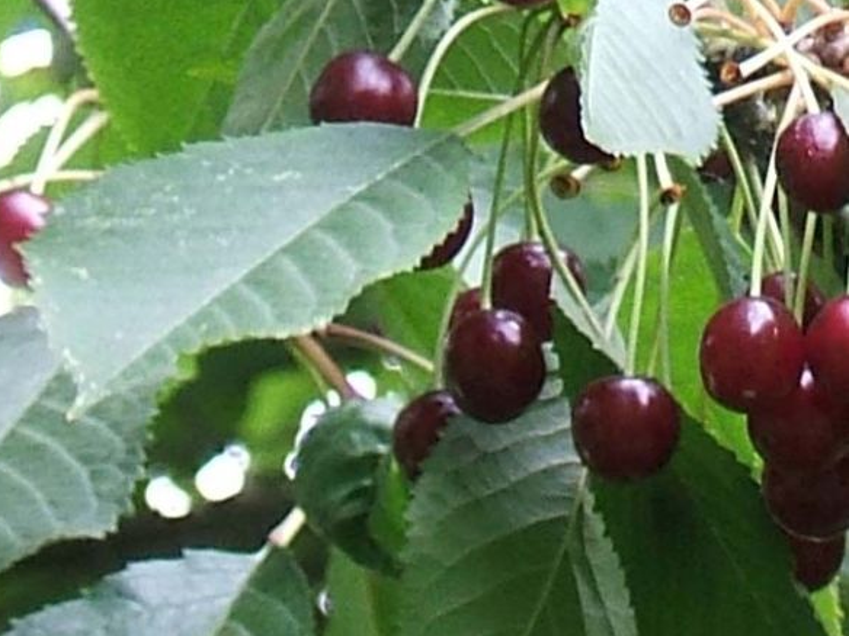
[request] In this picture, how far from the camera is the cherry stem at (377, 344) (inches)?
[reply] 28.0 inches.
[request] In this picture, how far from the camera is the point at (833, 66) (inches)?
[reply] 21.9 inches.
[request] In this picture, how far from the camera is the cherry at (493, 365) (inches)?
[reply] 22.3 inches.
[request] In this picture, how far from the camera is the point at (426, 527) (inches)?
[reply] 23.2 inches.
